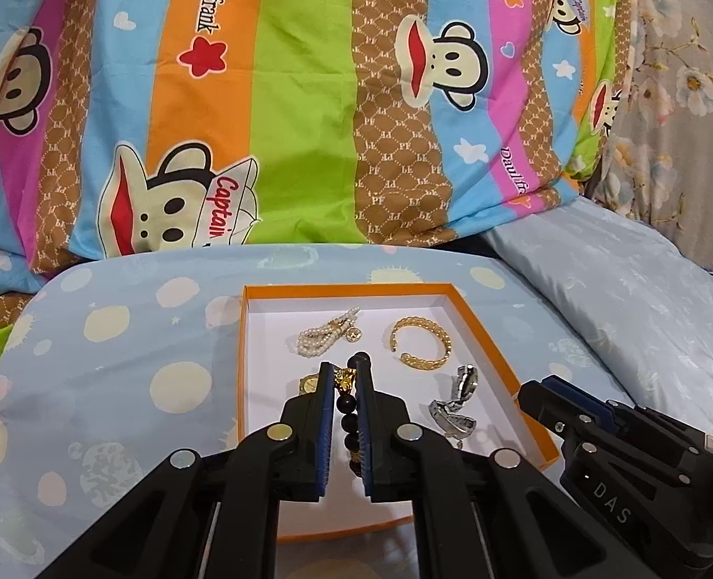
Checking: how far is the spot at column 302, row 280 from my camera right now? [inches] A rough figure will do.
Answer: Looks like 13 inches.
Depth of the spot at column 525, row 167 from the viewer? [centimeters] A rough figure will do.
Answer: About 54 centimeters.
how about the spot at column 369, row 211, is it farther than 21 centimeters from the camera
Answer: yes
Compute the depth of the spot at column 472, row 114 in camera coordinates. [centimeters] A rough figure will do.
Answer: I'd say 49 centimeters.
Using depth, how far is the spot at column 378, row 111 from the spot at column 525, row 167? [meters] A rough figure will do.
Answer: ~0.33 meters
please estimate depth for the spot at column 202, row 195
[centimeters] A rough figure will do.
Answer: Looks like 35 centimeters.
